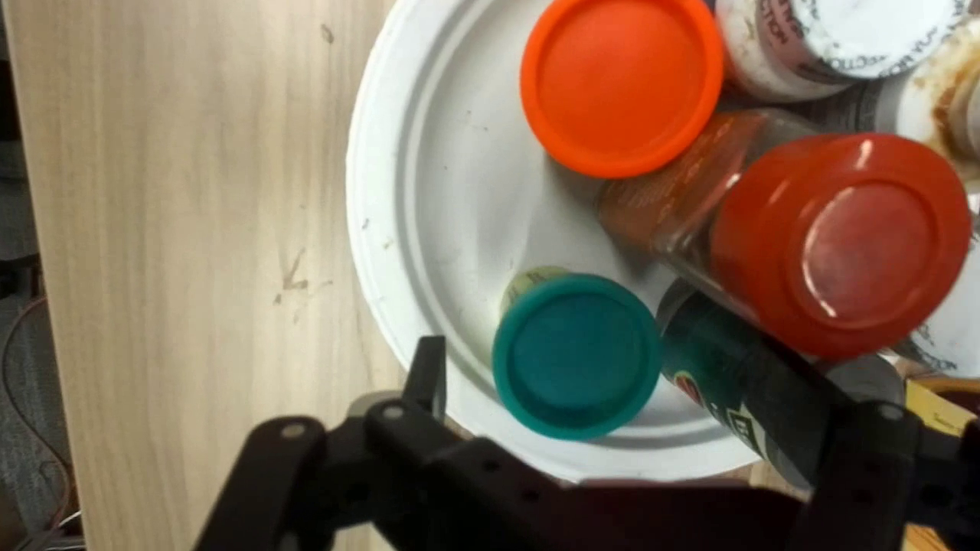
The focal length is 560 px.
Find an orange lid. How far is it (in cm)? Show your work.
Position in the image: (621, 67)
Endpoints: (521, 89), (720, 89)
Span in the image = 720 - 521 = 199 px
Physical span ≈ 5.0 cm
Depth = focal length × physical span / span in the image = 560 × 5.0 / 199 = 14.1 cm
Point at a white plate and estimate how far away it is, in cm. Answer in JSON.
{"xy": [471, 213], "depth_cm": 20.4}
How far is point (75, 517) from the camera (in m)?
1.421
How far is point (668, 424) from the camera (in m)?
0.221
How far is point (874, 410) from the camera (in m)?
0.115
